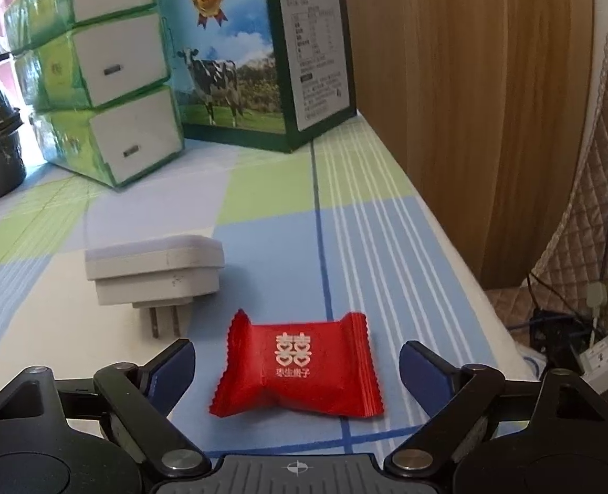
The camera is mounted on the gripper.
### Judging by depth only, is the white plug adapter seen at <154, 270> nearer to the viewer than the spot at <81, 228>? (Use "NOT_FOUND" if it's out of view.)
Yes

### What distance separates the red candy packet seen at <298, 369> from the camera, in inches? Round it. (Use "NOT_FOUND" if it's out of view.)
6

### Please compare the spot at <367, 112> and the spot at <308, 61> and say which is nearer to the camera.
spot at <308, 61>

